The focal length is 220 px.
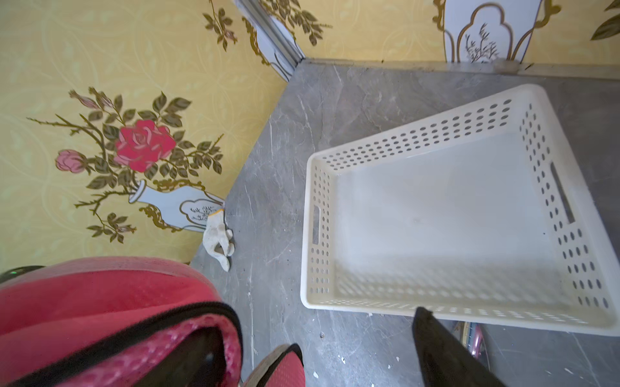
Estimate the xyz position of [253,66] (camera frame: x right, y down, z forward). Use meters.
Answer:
(-0.194, -0.365, 0.663)

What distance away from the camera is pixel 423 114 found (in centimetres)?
41.9

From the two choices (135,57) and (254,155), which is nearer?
(135,57)

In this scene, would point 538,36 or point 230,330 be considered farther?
point 538,36

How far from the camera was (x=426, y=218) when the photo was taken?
0.355 meters

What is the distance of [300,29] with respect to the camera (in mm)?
607

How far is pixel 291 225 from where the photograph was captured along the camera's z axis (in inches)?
19.96

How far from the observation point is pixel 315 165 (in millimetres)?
427

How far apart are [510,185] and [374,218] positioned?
0.199 m

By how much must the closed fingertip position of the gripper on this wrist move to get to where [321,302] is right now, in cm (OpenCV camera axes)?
(0.7, 10.9, 25.2)

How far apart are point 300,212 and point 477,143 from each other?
1.154 feet

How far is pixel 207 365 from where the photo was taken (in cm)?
7.3

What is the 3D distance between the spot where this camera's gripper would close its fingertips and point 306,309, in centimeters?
36.4

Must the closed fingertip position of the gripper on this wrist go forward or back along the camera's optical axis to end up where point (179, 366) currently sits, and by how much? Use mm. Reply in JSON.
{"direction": "back", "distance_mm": 30}

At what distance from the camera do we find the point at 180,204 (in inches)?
25.26

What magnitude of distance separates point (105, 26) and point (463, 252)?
0.752 meters

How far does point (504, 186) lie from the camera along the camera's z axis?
314 mm

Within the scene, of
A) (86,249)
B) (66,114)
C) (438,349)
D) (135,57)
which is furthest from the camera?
(86,249)

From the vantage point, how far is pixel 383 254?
1.226 ft

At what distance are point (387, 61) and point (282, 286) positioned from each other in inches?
21.54

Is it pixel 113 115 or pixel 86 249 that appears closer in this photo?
pixel 113 115

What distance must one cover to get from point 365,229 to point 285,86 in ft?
1.910

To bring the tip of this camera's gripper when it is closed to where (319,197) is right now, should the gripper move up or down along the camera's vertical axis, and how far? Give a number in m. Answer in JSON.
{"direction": "up", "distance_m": 0.046}

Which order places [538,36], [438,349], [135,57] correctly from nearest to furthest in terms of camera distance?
[438,349] < [538,36] < [135,57]

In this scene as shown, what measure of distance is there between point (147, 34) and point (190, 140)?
229mm

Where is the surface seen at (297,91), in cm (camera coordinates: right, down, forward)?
(-5.7, -28.9, 65.6)

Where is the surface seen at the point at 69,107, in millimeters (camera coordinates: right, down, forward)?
(-493, -162, 434)
